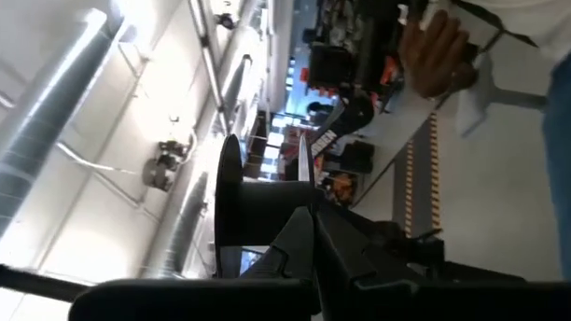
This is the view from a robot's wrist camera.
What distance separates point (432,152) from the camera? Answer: Estimated at 258 centimeters.
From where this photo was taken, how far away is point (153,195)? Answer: Estimated at 372 centimeters.
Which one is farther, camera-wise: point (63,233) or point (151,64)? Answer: Point (151,64) is more distant.
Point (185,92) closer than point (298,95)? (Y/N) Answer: Y
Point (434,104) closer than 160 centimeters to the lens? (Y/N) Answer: N
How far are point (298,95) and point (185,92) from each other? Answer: Straight line: 172 centimeters.
